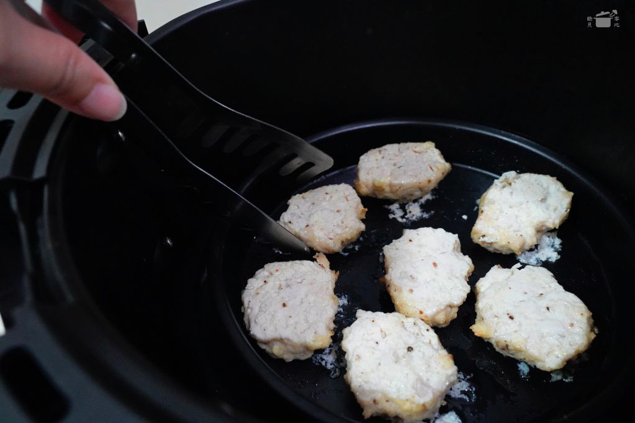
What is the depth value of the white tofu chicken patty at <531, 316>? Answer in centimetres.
29.2
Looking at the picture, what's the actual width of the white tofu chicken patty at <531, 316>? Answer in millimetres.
52
